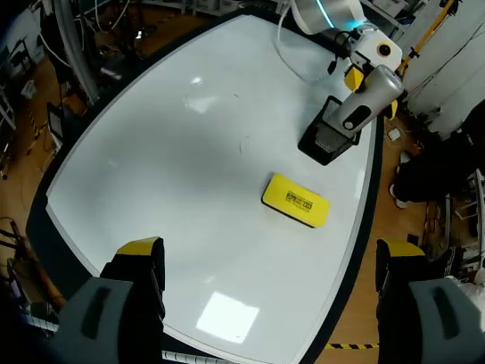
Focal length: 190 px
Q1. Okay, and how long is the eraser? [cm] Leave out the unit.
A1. 11.2

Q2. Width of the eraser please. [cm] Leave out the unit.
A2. 5.4

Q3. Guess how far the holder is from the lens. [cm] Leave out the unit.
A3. 29.6

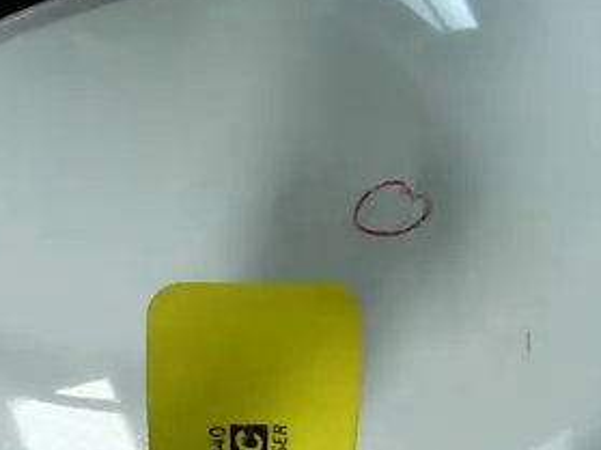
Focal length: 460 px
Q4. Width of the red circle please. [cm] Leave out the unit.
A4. 2.8

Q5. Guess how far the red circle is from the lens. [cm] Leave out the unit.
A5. 21.0

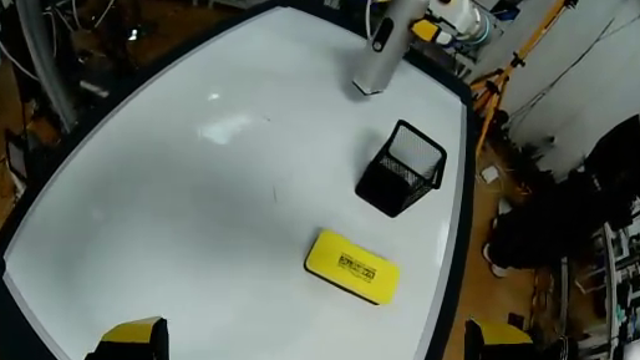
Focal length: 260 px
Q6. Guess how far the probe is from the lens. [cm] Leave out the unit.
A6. 32.2

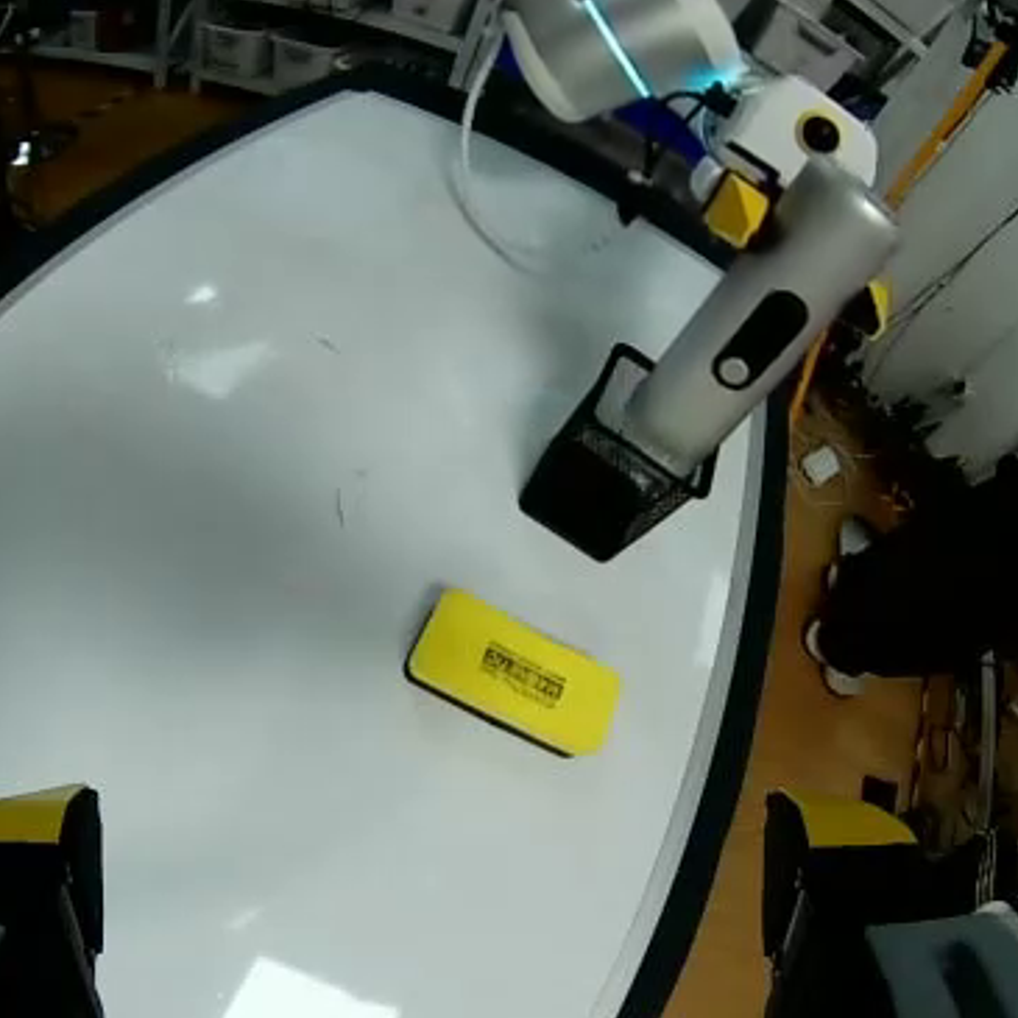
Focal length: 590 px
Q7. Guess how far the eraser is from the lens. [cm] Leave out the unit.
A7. 29.4

